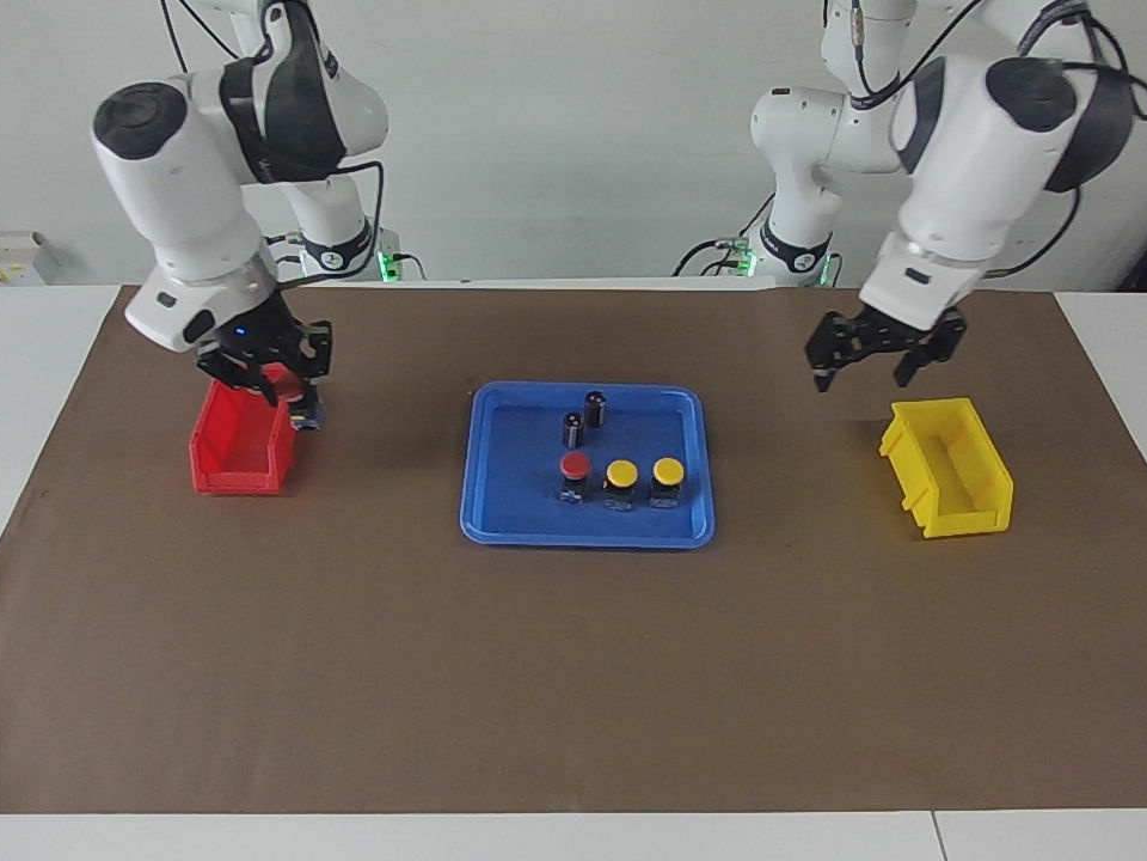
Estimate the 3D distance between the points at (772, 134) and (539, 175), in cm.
75.5
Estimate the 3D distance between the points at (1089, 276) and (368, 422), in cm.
215.1
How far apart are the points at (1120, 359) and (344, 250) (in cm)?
129.8
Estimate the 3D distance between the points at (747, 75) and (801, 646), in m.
1.25
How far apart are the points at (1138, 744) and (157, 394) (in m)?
1.36
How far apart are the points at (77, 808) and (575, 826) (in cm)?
52.7
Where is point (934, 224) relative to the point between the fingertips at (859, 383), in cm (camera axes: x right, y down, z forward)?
-2.7, -11.3, -21.8
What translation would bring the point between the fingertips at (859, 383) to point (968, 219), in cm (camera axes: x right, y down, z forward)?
-0.5, -11.5, -22.6
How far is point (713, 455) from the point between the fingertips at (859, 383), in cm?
28.1
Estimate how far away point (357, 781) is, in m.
0.80
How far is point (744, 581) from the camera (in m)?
0.94
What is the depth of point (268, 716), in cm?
83.6
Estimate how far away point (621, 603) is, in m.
0.92
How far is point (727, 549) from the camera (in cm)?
96.8
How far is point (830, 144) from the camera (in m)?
1.12
